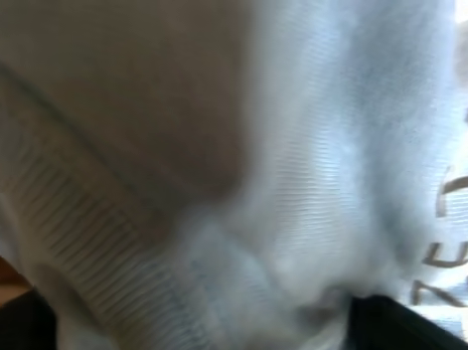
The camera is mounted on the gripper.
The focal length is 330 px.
> distance gripper fingertips→the pale ribbed fabric at pixel (227, 162)?
0.040 m.
